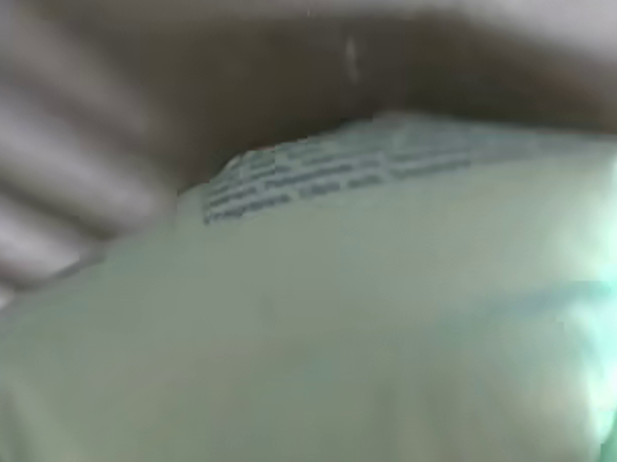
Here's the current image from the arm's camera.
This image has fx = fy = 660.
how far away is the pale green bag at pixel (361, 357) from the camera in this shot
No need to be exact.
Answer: The z-distance from the camera to the pale green bag at pixel (361, 357) is 3 inches.
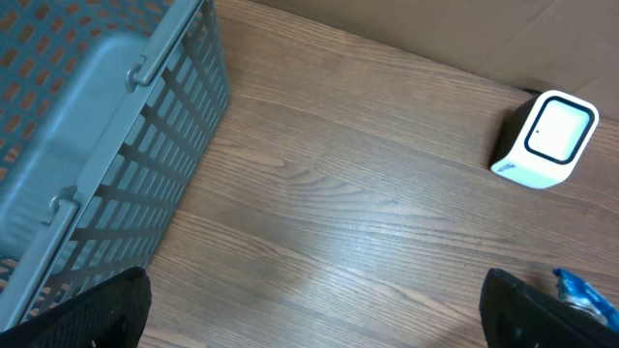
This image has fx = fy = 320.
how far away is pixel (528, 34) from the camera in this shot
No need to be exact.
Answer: The z-distance from the camera to pixel (528, 34) is 17 inches.
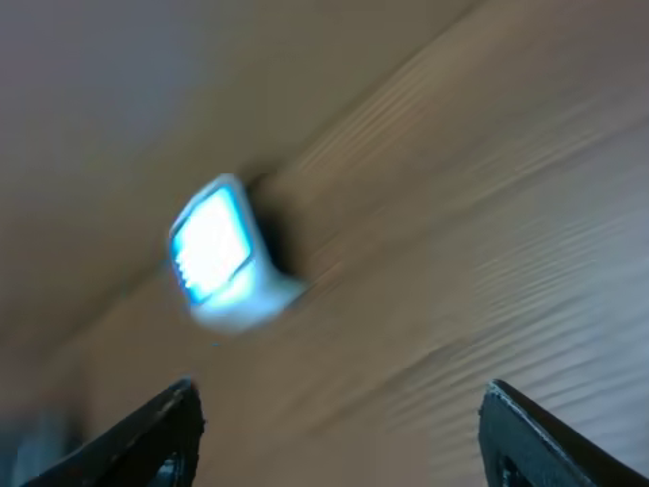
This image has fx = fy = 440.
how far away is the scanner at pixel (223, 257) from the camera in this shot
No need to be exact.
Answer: The z-distance from the camera to the scanner at pixel (223, 257) is 17 inches.
